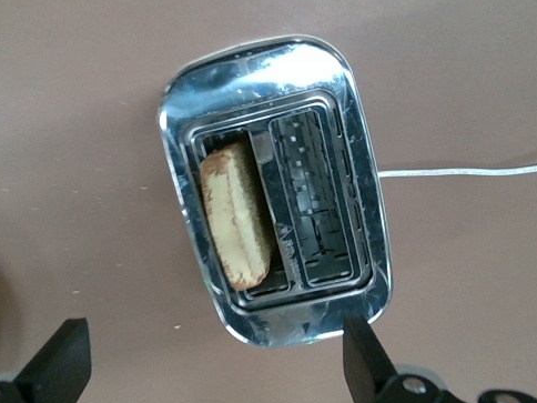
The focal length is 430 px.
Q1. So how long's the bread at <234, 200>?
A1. 10.2 centimeters

